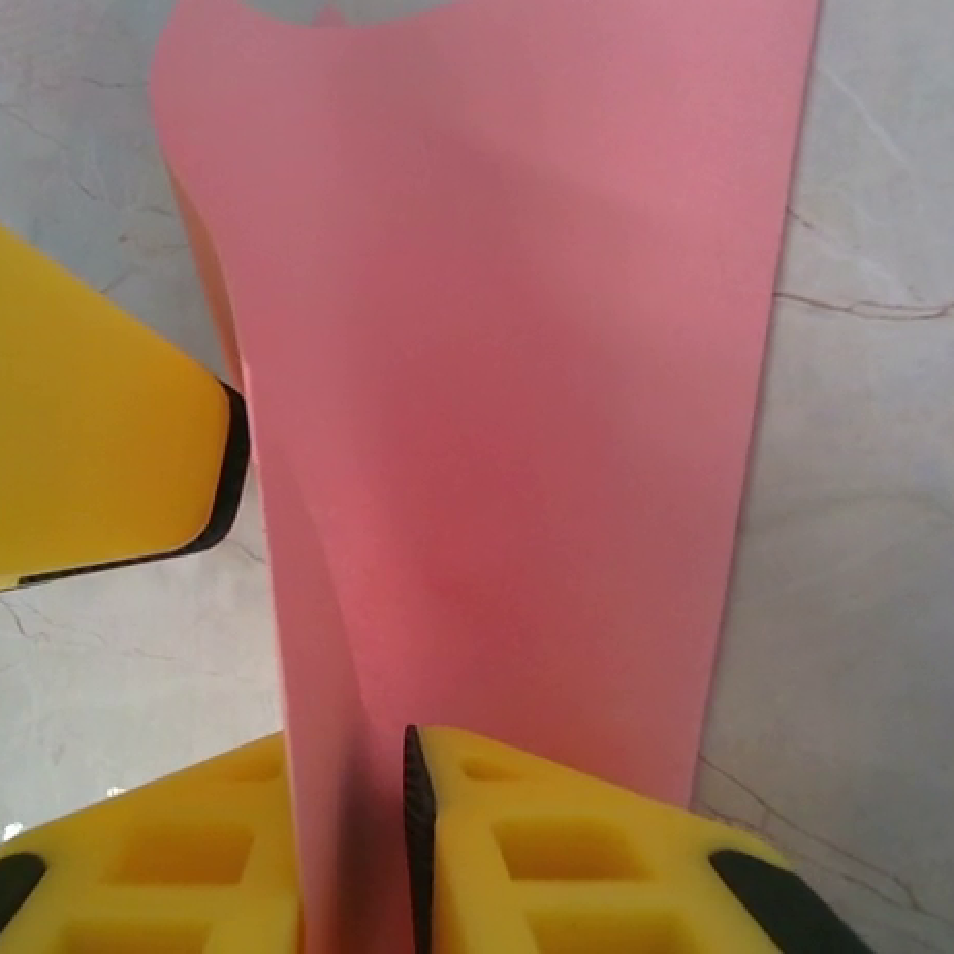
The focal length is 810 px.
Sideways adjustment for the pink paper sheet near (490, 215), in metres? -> 0.016 m to the right
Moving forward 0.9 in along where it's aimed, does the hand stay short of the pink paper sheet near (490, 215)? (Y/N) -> Y
